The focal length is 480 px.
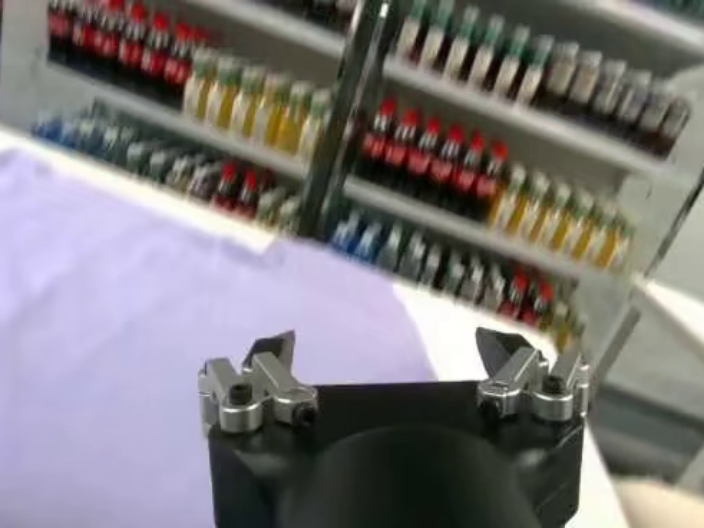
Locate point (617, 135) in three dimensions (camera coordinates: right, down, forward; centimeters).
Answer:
(75.6, -36.6, 128.7)

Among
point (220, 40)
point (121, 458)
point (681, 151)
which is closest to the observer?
point (121, 458)

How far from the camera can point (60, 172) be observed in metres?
0.464

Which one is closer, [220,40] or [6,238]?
[6,238]

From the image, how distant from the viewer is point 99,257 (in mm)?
373

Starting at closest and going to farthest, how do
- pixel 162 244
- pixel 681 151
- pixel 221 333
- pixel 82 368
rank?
pixel 82 368 < pixel 221 333 < pixel 162 244 < pixel 681 151

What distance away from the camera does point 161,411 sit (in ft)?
0.887

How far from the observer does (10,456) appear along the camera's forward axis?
23.0cm

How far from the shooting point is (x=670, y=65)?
1215 millimetres

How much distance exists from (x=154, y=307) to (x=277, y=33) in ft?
4.121

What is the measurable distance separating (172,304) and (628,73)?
143.7 centimetres

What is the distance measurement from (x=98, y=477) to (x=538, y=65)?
53.40 inches

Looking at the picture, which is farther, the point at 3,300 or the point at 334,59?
the point at 334,59

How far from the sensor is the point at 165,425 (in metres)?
0.264

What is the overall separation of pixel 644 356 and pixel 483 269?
2.781ft

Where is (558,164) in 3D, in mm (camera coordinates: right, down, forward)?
(612, -295, 1357)

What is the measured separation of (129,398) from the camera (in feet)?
0.894

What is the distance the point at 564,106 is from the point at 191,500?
4.526ft

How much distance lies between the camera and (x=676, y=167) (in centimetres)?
124.3

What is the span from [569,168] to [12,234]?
1353 mm

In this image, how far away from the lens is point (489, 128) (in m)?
1.382

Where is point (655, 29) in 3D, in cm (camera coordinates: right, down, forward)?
(73.5, -56.8, 108.3)

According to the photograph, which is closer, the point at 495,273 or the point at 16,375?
the point at 16,375
